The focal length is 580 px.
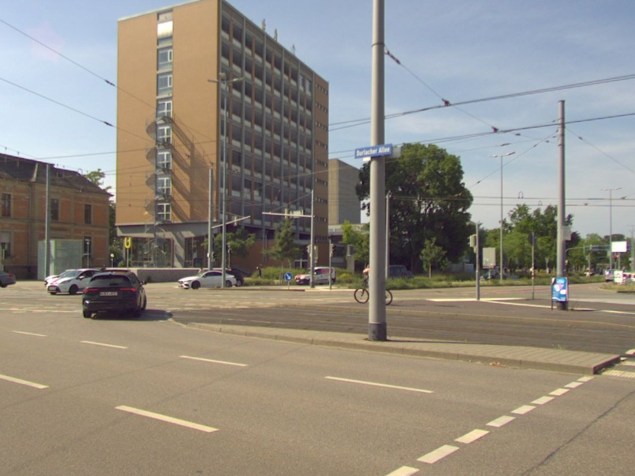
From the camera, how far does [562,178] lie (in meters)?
22.9

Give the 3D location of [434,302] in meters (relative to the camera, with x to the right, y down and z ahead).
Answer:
(5.52, 3.04, 28.37)

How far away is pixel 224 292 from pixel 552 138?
2287 centimetres

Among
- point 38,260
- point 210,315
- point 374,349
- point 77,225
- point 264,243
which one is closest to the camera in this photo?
point 374,349

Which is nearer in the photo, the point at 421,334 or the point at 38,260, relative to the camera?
the point at 421,334

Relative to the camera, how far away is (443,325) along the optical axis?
1783cm

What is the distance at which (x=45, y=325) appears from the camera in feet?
51.6

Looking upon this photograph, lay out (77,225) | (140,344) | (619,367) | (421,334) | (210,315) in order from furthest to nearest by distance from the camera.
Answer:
(77,225)
(210,315)
(421,334)
(140,344)
(619,367)

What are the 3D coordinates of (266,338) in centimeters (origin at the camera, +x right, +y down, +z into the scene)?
(-112, 214, 1252)

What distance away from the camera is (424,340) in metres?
12.3

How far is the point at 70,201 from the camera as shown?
2654 inches

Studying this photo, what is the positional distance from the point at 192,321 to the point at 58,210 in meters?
55.2

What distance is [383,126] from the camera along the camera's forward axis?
1195cm

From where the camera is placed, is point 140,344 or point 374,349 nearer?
point 374,349

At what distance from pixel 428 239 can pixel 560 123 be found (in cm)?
5778

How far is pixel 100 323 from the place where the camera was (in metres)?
16.6

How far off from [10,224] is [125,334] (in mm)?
55162

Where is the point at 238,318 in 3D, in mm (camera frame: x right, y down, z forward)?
(-2701, 2650, 19376)

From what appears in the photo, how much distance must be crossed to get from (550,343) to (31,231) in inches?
2437

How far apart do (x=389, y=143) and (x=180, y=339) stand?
5927 mm

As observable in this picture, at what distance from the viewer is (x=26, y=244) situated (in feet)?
204

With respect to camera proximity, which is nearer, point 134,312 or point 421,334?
point 421,334

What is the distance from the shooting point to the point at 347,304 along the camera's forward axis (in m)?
26.9
